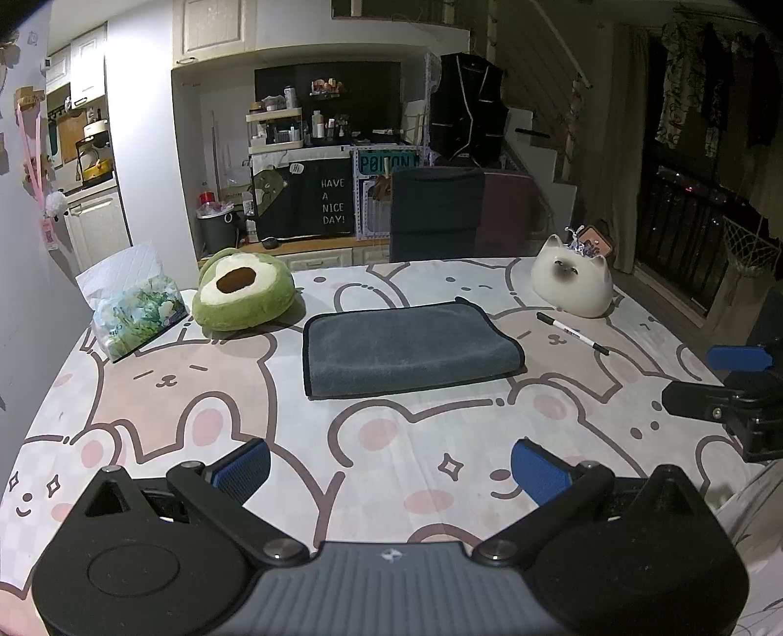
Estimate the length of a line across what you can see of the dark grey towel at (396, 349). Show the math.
Real size ≈ 29.5 cm
Edges: (302, 361), (508, 336)
Apparent size = √((508 − 302)² + (361 − 336)²) = 208 px
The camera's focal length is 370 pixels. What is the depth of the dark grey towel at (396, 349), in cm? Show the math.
Depth = focal length × real size ÷ apparent size = 370 × 29.5 ÷ 208 = 52.5 cm
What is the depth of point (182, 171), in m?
1.647
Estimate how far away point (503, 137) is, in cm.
185.9
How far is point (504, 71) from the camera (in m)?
1.604
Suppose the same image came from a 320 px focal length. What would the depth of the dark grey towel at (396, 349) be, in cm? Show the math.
Depth = focal length × real size ÷ apparent size = 320 × 29.5 ÷ 208 = 45.4 cm
